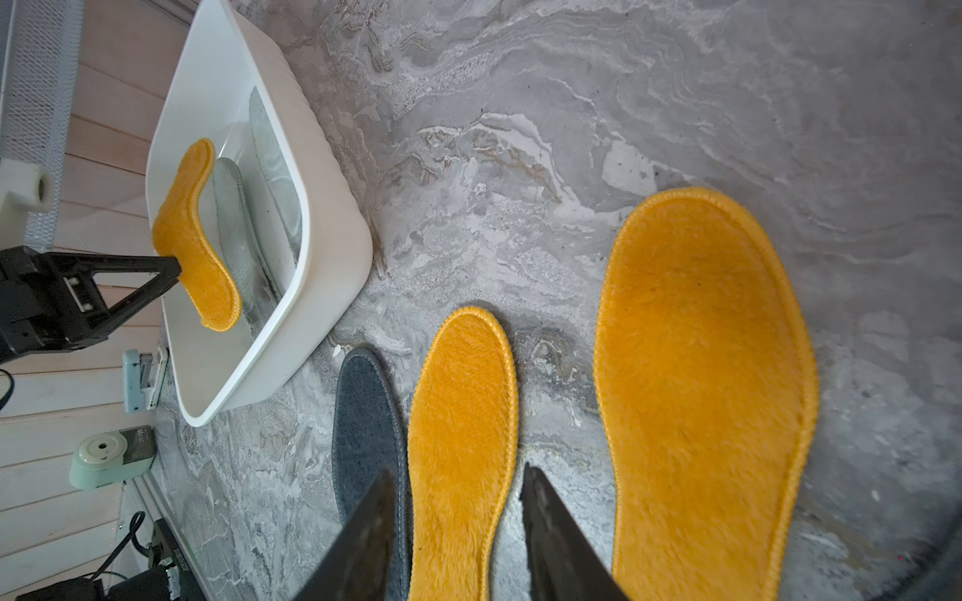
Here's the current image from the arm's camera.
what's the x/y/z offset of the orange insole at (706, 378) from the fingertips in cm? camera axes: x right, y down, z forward (10.5, -1.7, 5.0)
